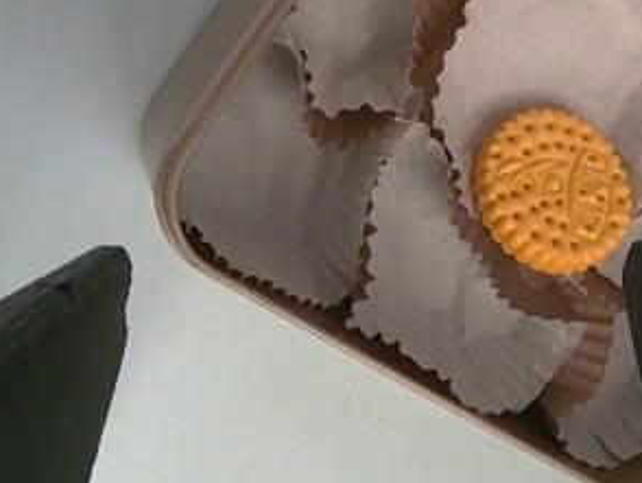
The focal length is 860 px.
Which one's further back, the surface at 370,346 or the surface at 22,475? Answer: the surface at 370,346
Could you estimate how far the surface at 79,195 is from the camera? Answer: 23.0 cm
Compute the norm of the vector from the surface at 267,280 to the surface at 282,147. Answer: 3.5 cm
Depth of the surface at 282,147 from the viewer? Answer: 22.2 cm
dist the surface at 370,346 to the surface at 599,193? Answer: 8.0 cm
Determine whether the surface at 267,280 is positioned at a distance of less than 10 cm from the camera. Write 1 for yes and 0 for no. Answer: 0
